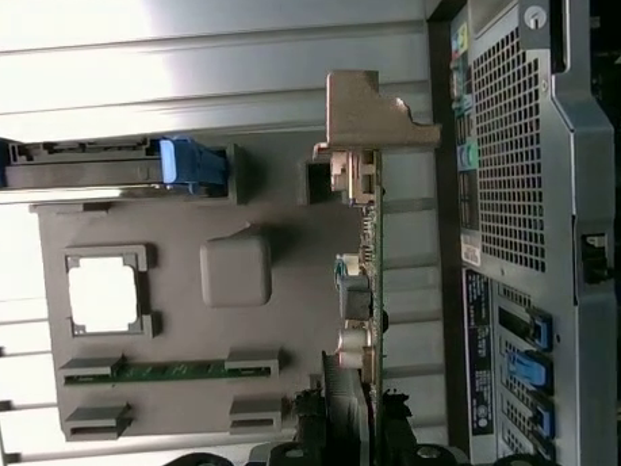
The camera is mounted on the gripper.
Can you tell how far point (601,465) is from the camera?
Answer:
around 20.9 centimetres
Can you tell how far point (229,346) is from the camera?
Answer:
around 37.0 centimetres
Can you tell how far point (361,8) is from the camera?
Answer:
around 35.8 centimetres
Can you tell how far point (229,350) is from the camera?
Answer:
around 37.0 centimetres
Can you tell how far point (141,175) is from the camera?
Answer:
around 21.3 centimetres
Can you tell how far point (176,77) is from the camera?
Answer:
around 36.4 centimetres
